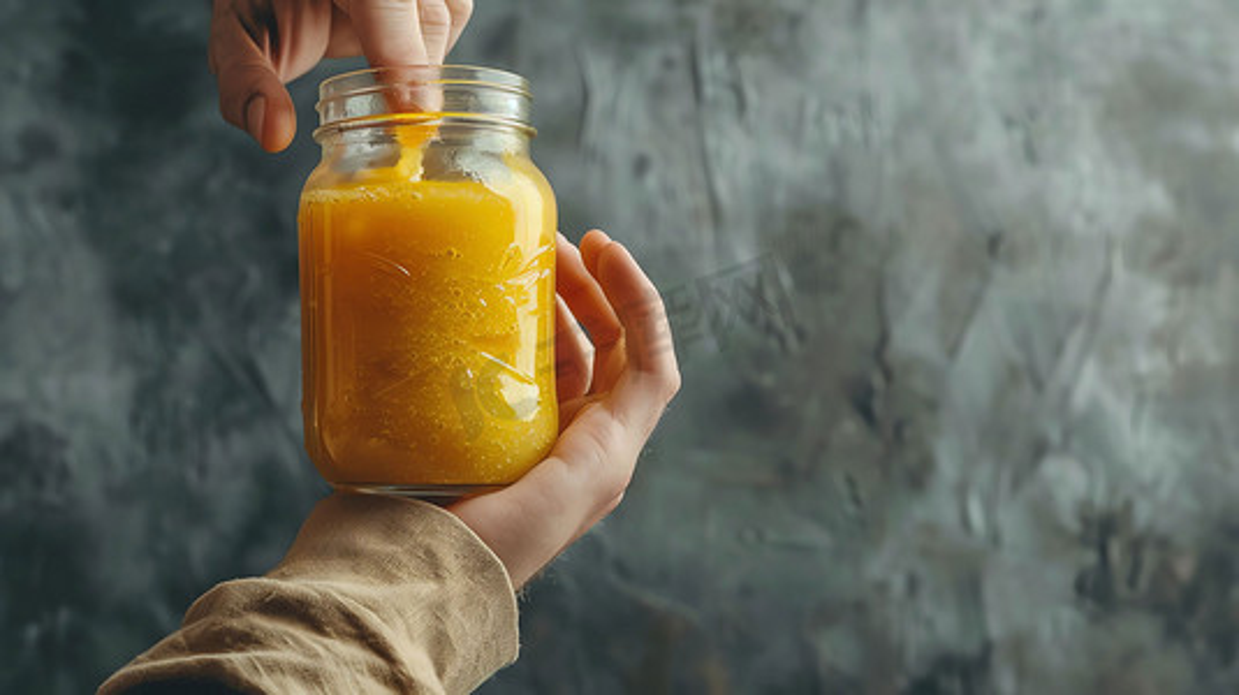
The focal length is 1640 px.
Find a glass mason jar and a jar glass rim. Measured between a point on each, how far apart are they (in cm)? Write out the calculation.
Glass mason jar: at (429, 283), depth ≈ 49.3 cm
Jar glass rim: at (424, 96), depth ≈ 50.9 cm
Difference in the image plane ≈ 5.9 cm
Depth difference = 50.9 - 49.3 = 1.6 cm
Total distance = √(difference in the image plane² + depth difference²) = √(5.9² + 1.6²) = 6.1 cm
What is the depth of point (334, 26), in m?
0.596
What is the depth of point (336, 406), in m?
0.507
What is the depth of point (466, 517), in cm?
49.6
